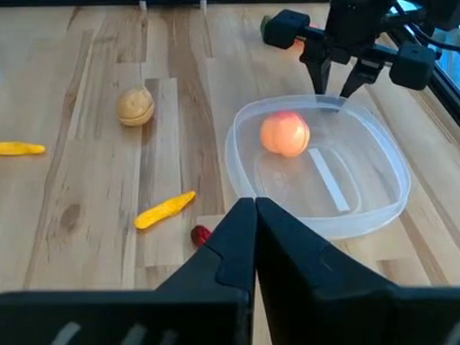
If the pink-orange fruit seen at 284,133 is struck on the side facing away from the tupperware, which way does it get knocked from the camera's view, left or right?
A) left
B) right
B

If a vertical line is drawn on the image halfway between the tan potato and the tupperware, is the tupperware to its right or left?
A) right
B) left
A

If the pink-orange fruit seen at 284,133 and the tan potato got mixed up and traded places, where would the pink-orange fruit seen at 284,133 sit relative to the tan potato afterward, left or right?
A) left
B) right
A

